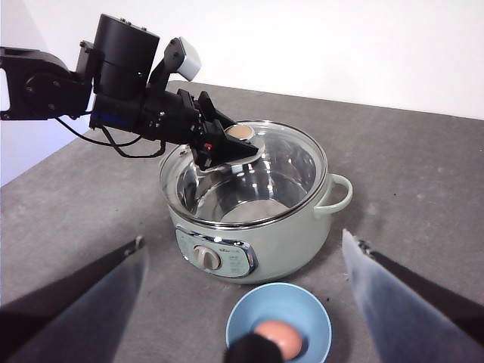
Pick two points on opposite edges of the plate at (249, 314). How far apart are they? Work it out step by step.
Real size ≈ 11.7 cm
Edges: (234, 307), (331, 335)
Size in pixels = √((331 − 234)² + (335 − 307)²) = 101 px
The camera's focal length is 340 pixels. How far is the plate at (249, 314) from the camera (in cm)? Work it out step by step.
Distance from the camera = focal length × real size ÷ size in pixels = 340 × 11.7 ÷ 101 = 39.4 cm
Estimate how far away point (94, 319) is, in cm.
9.3
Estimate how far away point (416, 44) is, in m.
0.69
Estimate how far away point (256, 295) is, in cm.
42.9
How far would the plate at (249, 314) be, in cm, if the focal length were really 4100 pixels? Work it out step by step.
Distance from the camera = focal length × real size ÷ size in pixels = 4100 × 11.7 ÷ 101 = 475.0 cm
